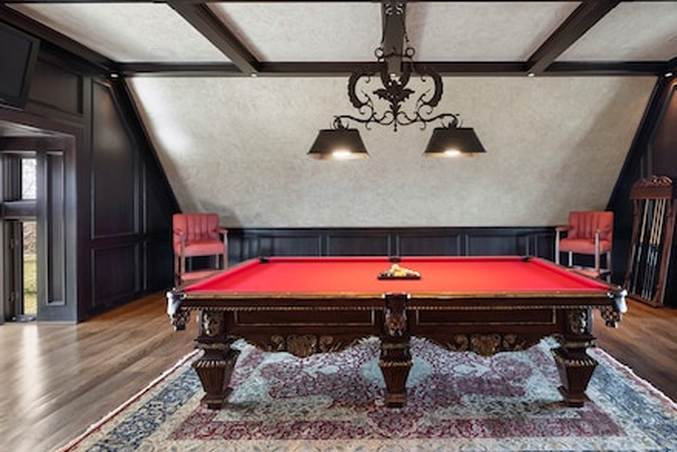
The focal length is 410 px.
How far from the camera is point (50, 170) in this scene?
4.93m

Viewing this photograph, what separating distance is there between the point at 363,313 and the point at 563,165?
4379 mm

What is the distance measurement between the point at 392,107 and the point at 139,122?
4.31m

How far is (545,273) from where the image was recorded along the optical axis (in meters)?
2.95

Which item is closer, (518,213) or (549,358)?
(549,358)

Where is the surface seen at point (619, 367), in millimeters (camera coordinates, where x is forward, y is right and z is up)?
(2967, 2174, -1097)

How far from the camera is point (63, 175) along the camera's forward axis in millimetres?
4876

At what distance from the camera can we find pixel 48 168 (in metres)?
4.92

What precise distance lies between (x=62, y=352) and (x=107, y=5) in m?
2.96

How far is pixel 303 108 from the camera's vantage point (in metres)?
5.20

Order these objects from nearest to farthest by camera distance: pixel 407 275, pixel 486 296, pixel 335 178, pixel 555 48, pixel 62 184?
pixel 486 296 → pixel 407 275 → pixel 555 48 → pixel 62 184 → pixel 335 178

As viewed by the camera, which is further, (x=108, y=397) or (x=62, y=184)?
(x=62, y=184)

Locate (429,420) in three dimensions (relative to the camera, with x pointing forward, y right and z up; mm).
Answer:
(2449, 555, -1141)

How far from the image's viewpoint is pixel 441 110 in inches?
200

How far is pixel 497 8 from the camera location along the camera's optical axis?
10.0 feet

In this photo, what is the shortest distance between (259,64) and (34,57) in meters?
1.93

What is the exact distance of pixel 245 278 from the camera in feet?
10.4

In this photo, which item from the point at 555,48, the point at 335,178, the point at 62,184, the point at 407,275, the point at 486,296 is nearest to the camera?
the point at 486,296

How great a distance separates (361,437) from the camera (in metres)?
2.33

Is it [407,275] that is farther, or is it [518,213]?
[518,213]

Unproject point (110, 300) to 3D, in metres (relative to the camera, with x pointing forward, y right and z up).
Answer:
(5.48, -2.70, -0.87)

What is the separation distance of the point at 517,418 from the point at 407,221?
13.3 ft

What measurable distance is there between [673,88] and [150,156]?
22.6 feet
